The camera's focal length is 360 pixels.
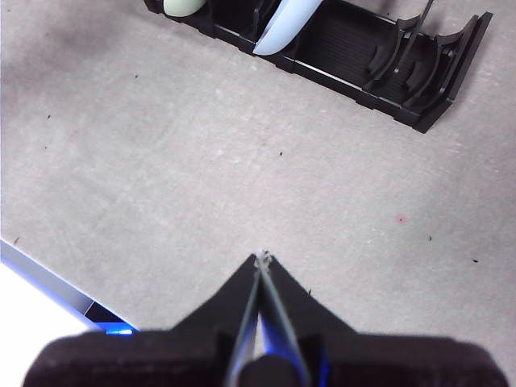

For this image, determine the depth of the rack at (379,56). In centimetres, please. It's roughly 45.5 cm from the lens.
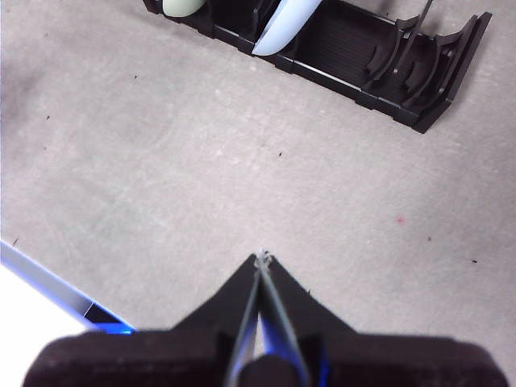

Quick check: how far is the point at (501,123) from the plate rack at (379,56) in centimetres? Around 16.9 cm.
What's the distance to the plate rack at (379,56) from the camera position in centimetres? Looks like 45.6 cm.
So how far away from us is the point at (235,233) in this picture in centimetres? 42.4 cm or so.
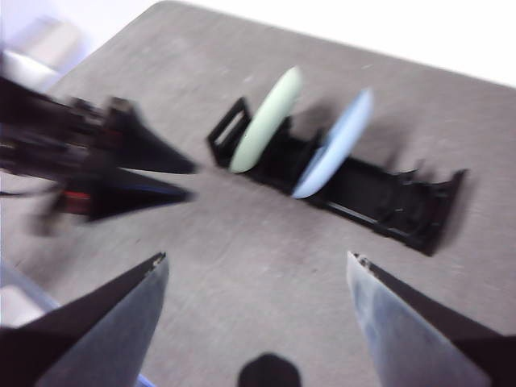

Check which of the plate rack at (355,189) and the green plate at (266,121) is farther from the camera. That would be the plate rack.
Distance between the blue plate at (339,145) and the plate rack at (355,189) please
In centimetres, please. roughly 16.6 cm
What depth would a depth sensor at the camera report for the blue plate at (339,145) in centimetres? Its depth is about 47.5 cm.
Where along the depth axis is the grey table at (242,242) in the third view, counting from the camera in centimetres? Close to 59.6 cm.
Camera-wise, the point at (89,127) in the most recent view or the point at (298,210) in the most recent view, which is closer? the point at (89,127) in the most recent view
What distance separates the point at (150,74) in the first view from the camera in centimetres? Close to 47.6 cm.
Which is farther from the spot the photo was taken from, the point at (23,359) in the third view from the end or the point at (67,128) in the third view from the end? That would be the point at (67,128) in the third view from the end.
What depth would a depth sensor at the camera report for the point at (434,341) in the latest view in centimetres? Approximately 8.3 cm.
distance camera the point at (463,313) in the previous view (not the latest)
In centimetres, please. I'd say 39.3 cm.
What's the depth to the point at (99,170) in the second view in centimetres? Approximately 44.8 cm.
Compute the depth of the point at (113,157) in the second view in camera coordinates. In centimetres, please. Depth: 45.1 cm.
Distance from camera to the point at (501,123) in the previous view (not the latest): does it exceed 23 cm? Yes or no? Yes.
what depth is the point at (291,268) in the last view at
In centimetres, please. 56.3 cm from the camera.
